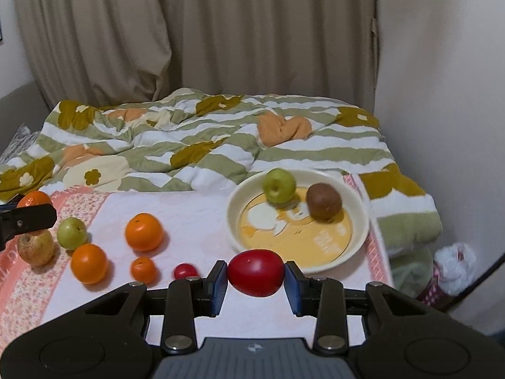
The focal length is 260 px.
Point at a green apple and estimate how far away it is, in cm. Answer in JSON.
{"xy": [279, 185], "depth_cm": 37.3}
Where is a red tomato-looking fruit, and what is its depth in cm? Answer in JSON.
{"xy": [255, 272], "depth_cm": 13.1}
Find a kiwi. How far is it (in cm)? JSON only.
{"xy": [324, 202], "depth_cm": 35.2}
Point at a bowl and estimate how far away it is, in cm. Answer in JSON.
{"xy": [355, 249], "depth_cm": 29.3}
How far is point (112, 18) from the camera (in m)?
0.99
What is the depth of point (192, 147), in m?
0.87
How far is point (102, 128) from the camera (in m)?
1.00
